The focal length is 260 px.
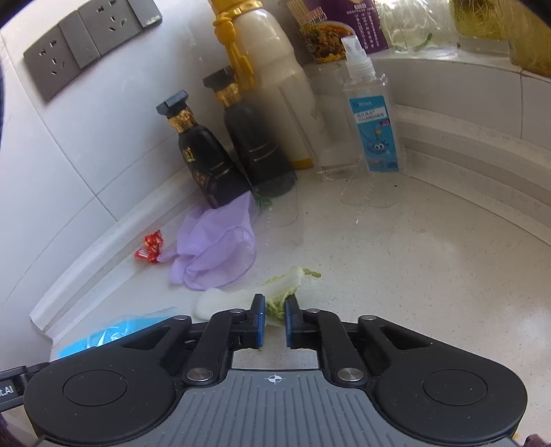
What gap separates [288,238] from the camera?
0.759ft

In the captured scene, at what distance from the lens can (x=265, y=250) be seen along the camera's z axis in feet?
0.763

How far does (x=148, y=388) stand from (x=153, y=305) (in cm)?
22.3

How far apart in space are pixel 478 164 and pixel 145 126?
353 mm

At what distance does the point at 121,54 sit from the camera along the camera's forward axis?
0.664ft

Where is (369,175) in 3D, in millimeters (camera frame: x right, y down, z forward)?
(94, -64, 245)

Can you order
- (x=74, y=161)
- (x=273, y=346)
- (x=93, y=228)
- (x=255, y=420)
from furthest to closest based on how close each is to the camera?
(x=93, y=228) → (x=74, y=161) → (x=273, y=346) → (x=255, y=420)

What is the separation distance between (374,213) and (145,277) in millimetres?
269

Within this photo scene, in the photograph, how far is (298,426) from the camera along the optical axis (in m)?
0.040

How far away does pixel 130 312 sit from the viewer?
0.822ft

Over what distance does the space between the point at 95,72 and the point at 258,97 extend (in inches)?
8.05

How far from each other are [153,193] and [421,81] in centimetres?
32.8

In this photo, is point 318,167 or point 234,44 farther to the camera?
point 318,167

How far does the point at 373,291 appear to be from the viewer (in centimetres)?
16.1

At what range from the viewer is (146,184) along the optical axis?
29.5 cm

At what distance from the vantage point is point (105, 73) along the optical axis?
0.204m

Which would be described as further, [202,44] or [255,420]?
[202,44]

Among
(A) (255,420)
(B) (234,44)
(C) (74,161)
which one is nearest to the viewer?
(A) (255,420)

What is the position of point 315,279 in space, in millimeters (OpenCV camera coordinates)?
(29, 30, 189)

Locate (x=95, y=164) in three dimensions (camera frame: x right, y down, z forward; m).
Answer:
(-0.224, -0.091, 0.250)

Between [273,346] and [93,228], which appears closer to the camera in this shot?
[273,346]

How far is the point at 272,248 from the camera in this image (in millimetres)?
231

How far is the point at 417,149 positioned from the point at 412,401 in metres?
0.234
